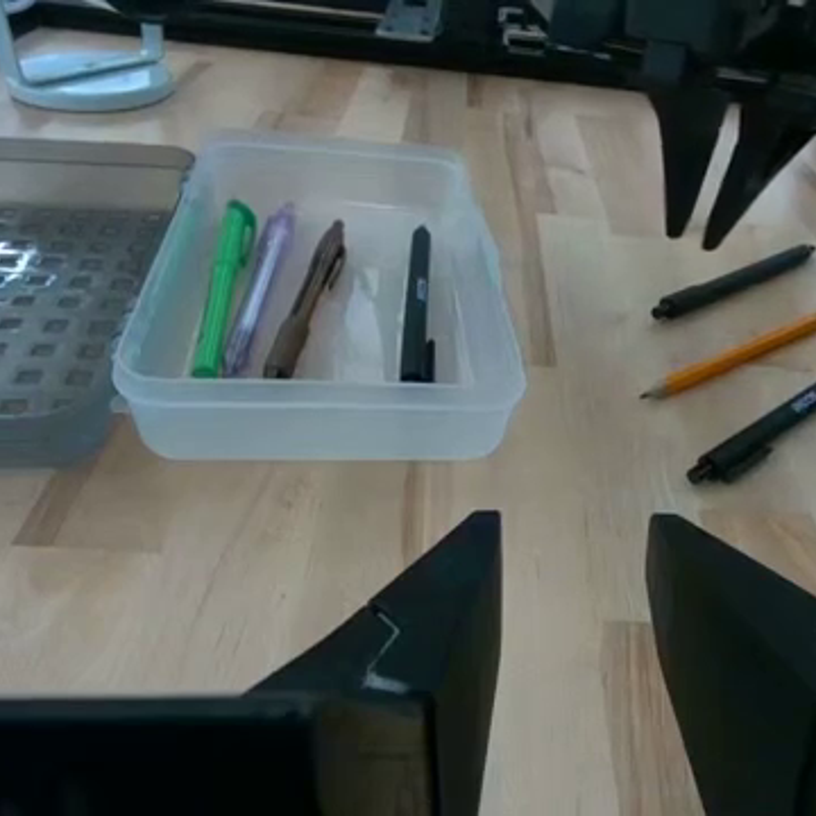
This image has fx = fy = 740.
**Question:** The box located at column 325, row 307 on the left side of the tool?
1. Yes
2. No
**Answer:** 1

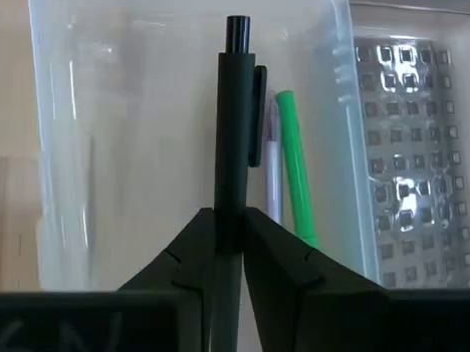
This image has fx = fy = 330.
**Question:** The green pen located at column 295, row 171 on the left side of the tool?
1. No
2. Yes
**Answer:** 1

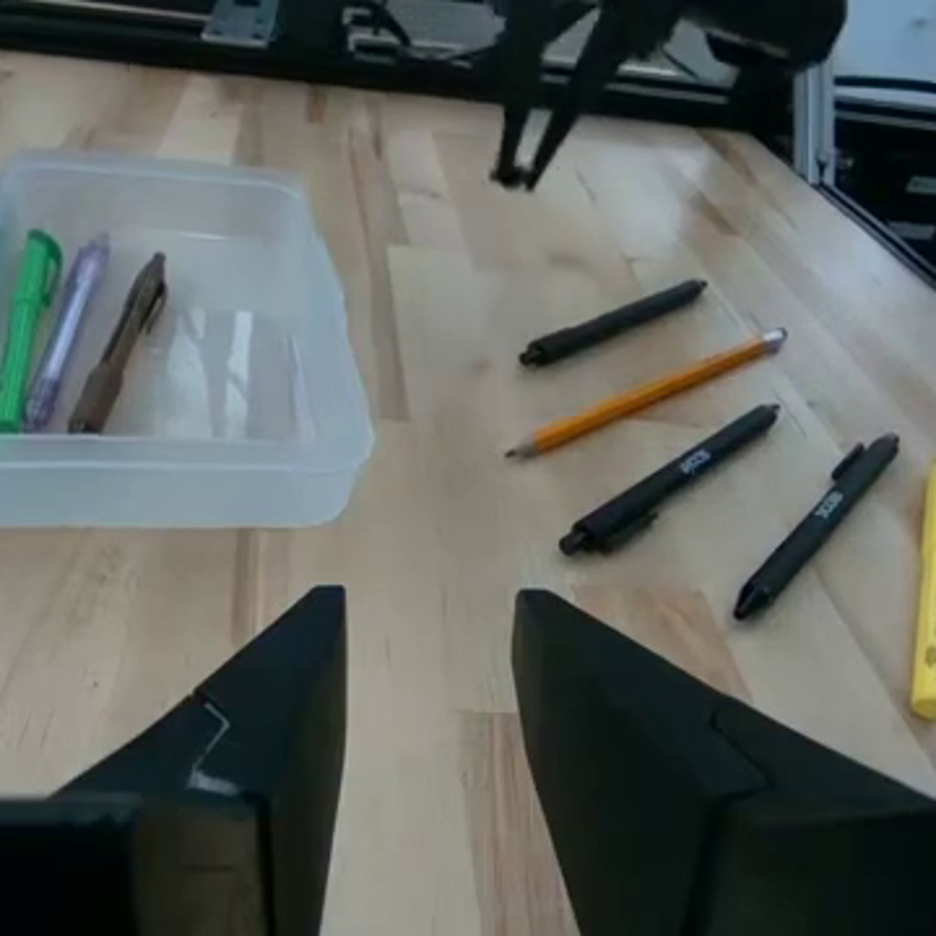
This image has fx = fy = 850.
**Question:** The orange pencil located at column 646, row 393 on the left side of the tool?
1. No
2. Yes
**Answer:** 1

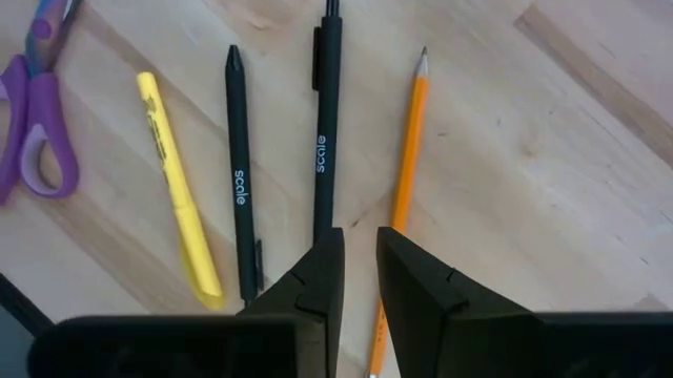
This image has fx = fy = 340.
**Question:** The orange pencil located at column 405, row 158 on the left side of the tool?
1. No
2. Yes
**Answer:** 1

